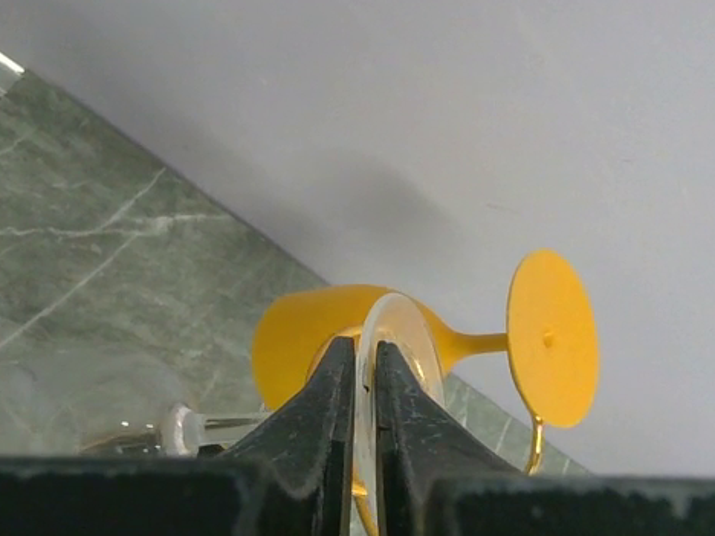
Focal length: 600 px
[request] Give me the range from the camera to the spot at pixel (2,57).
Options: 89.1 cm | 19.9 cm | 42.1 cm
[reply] 42.1 cm
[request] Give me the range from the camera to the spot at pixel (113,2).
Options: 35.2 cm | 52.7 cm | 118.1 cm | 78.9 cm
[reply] 35.2 cm
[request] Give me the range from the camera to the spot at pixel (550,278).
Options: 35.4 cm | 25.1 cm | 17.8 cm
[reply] 25.1 cm
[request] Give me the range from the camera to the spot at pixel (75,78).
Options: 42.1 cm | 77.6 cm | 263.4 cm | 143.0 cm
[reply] 42.1 cm
